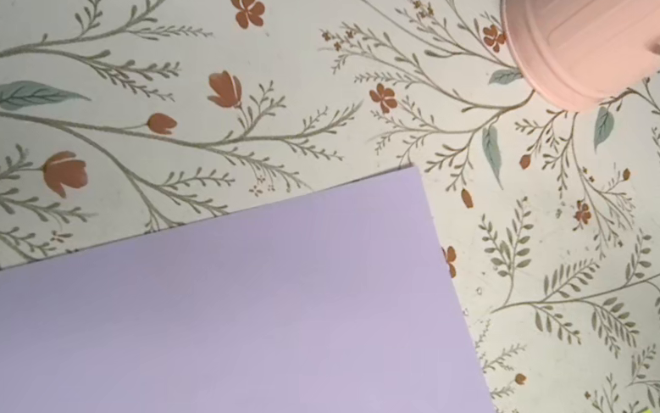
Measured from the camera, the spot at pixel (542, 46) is 0.327 meters away.
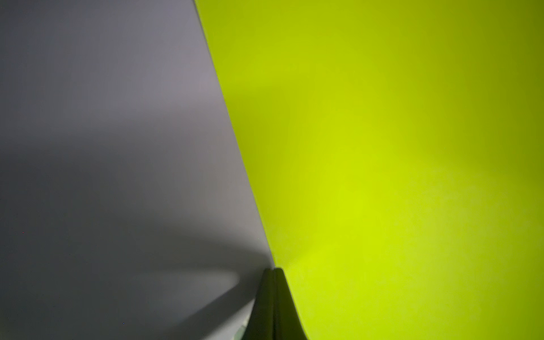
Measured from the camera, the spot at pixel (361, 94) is 0.095 meters away.
